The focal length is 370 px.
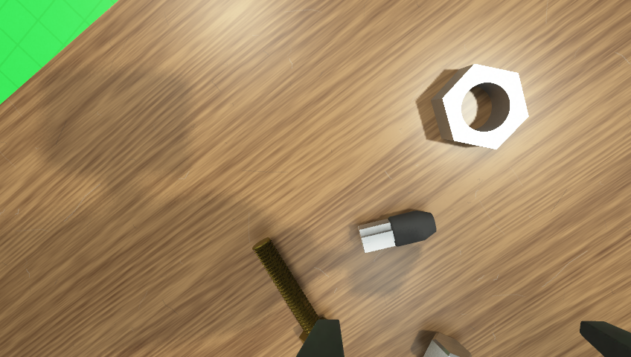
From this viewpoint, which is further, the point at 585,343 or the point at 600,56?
the point at 585,343

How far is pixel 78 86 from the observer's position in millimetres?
173

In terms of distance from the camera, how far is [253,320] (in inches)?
7.49

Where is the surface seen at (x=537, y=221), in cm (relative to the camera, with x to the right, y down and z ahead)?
(10.8, 2.1, 17.9)

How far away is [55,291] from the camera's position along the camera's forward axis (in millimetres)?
190

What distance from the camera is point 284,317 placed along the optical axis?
0.622 feet

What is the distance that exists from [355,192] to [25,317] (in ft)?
0.600

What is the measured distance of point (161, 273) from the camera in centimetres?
18.7

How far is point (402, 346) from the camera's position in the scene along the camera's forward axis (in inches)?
7.52

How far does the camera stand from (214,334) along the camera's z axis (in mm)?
192

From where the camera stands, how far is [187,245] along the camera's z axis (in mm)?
184

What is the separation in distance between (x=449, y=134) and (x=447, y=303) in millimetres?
86

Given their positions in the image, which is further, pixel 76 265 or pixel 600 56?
pixel 76 265

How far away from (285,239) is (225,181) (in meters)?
0.041

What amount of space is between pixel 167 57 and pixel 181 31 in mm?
13

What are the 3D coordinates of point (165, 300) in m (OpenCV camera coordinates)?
(-0.077, 0.062, 0.189)
